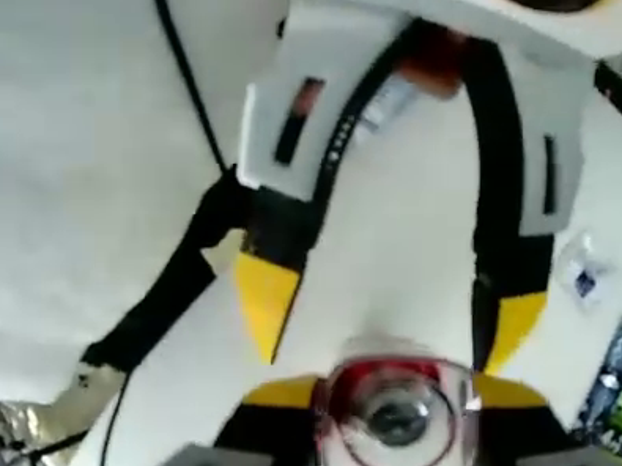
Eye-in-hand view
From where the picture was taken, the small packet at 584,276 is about 209 mm away.
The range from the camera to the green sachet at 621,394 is 172 mm.
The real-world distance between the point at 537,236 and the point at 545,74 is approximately 54 mm.
